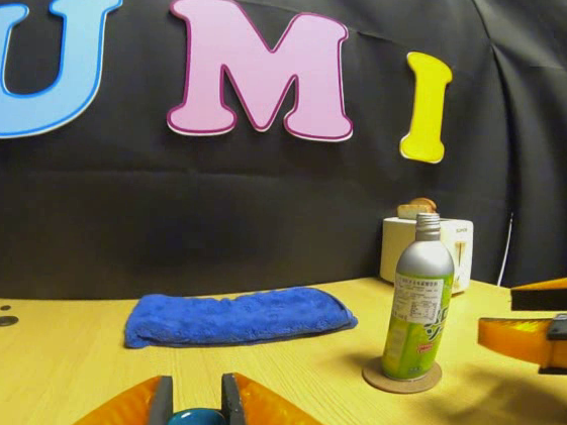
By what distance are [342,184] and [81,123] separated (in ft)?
1.739

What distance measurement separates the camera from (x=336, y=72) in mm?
642

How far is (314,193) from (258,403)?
1.933 ft

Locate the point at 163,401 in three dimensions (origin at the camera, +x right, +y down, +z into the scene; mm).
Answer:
(-42, 83, 101)

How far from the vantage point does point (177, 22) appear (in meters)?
0.491

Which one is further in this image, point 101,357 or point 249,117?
point 249,117

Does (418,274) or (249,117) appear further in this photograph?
(249,117)

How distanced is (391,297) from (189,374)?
46.4cm

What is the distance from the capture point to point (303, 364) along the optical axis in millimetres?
362

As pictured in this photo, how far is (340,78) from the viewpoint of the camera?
0.648 metres

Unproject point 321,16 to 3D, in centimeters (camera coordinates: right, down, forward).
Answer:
(11.9, -49.5, 60.9)

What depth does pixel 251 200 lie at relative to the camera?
621 mm

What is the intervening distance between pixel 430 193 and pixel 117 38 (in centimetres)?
81.5

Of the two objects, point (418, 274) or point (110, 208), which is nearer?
point (418, 274)

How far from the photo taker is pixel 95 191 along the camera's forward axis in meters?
0.496

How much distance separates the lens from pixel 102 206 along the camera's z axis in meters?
0.507

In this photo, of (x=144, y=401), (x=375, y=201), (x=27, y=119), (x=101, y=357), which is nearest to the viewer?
(x=144, y=401)

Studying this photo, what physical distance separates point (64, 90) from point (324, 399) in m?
0.623

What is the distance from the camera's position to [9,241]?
0.440 meters

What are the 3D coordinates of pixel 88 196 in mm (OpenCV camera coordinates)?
(-332, -36, 492)

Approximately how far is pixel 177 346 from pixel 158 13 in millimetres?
647

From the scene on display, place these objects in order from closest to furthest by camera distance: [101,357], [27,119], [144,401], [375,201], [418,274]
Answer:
[144,401], [418,274], [101,357], [27,119], [375,201]

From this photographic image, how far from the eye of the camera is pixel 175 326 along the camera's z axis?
41.2 centimetres
